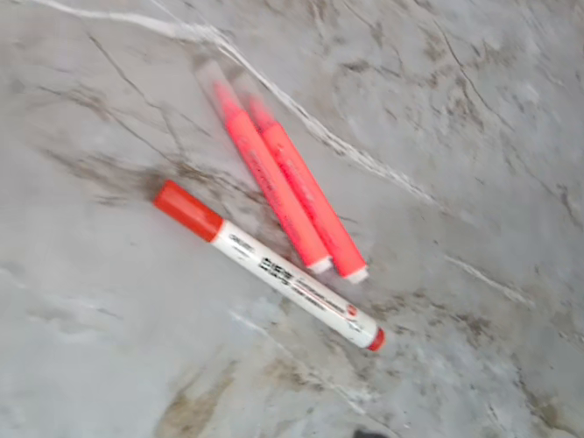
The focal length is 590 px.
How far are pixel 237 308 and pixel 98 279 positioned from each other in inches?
3.08

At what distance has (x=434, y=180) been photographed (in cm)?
44.3

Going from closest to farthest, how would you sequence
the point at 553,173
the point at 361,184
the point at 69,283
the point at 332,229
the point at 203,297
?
the point at 69,283, the point at 203,297, the point at 332,229, the point at 361,184, the point at 553,173

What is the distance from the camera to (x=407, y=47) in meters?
0.478

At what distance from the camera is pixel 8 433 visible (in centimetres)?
25.0

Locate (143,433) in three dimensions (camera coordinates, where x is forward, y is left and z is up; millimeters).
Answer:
(283, 72, -94)

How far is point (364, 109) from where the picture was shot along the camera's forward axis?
432mm

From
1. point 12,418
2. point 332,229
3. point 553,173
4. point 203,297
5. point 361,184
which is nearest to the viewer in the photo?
point 12,418

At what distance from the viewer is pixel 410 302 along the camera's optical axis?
0.396 m

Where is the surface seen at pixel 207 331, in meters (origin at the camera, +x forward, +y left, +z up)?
(0.318, 0.047, -0.055)

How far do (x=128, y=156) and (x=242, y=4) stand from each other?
14.9cm

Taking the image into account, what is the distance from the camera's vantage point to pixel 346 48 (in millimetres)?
445

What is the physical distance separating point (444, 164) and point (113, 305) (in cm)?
26.0

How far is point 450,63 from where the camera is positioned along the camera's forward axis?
0.499 m

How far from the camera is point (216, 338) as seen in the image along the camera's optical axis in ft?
1.046

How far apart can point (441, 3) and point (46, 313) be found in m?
0.401

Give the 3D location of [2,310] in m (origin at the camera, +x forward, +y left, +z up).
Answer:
(0.262, 0.136, -0.042)

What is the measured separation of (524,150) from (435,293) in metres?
0.155

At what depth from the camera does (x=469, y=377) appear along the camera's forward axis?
40.0 centimetres

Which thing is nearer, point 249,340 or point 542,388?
point 249,340

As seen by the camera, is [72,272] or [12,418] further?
[72,272]

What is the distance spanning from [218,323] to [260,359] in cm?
2.8

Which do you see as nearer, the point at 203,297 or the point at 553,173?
the point at 203,297
